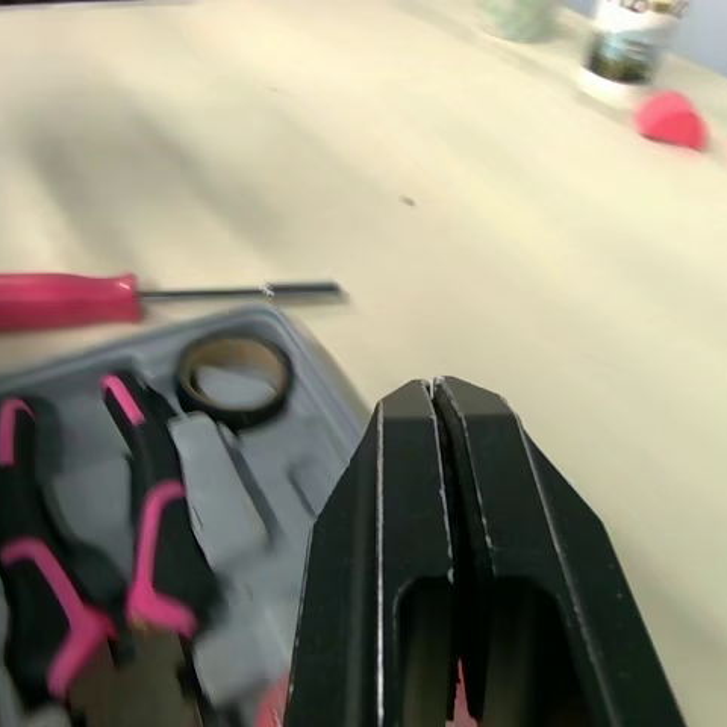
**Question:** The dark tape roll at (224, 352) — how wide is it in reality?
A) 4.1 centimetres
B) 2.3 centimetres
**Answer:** A)

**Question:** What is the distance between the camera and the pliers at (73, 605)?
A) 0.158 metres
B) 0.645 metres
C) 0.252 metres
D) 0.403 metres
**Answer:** A)

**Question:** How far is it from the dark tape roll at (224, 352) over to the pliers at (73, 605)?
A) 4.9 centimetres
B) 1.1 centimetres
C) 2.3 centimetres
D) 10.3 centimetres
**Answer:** D)

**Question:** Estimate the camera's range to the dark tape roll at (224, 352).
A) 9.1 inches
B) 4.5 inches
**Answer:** A)

